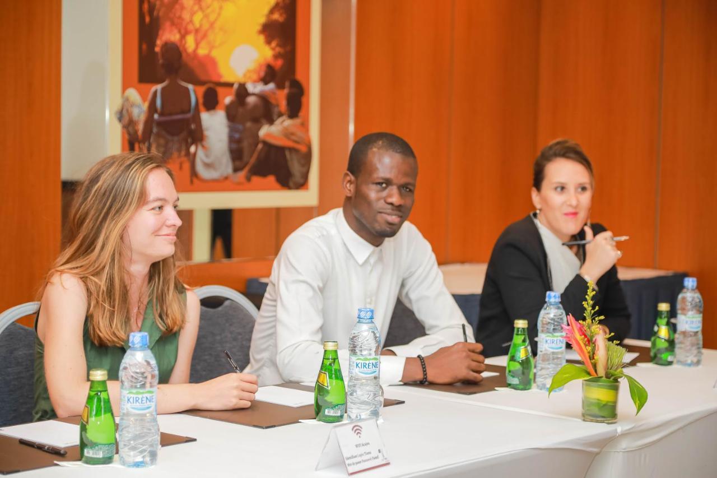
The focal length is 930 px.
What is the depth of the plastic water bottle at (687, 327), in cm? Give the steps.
Edges: (689, 277), (688, 366)
True span ≈ 28.6 cm
Apparent span = √((689 − 688)² + (366 − 277)²) = 89 px
Distance from the camera = focal length × true span / apparent span = 930 × 28.6 / 89 = 298.9 cm
